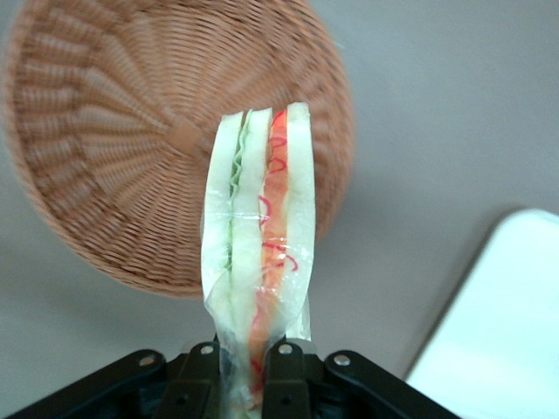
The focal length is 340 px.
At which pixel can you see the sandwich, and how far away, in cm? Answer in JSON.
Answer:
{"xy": [258, 253], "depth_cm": 14.4}

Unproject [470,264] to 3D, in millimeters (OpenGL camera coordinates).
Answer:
(197, -52, -353)

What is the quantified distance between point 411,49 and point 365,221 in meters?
0.162

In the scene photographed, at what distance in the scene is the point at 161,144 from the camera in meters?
0.322

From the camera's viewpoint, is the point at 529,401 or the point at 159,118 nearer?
the point at 159,118

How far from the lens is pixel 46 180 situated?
30.6cm

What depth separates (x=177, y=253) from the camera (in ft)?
1.127

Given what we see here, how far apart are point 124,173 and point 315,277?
0.223 meters

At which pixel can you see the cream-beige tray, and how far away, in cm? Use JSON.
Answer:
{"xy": [507, 332], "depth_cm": 37.4}

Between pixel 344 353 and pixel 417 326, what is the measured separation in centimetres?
31.1

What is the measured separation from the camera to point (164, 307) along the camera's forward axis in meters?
0.392

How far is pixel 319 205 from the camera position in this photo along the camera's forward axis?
290mm

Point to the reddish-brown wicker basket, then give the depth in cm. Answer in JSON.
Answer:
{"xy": [113, 147], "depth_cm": 32.5}

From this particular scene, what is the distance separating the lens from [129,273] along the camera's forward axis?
320 mm

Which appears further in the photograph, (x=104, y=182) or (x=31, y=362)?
(x=31, y=362)

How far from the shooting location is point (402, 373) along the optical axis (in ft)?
1.315

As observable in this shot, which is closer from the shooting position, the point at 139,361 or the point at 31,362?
the point at 139,361

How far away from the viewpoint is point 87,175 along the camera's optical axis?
1.094 ft

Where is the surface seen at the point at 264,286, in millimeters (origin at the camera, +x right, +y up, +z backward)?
(-7, -29, -137)

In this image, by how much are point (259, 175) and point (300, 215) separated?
0.094 feet
